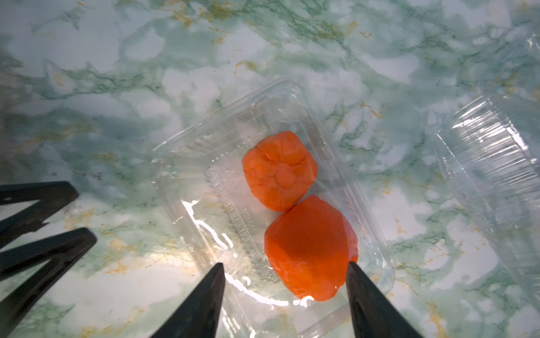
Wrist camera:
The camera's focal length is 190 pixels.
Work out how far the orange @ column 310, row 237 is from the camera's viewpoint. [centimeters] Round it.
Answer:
It's roughly 14 centimeters from the lens.
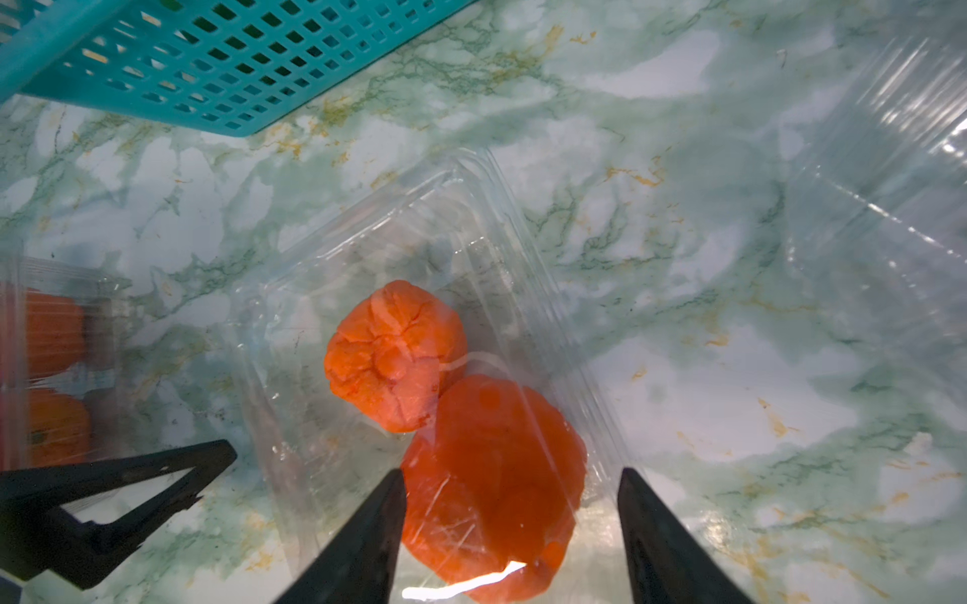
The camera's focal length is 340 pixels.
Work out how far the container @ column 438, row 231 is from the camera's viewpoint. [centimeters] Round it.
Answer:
It's roughly 20 centimeters from the lens.
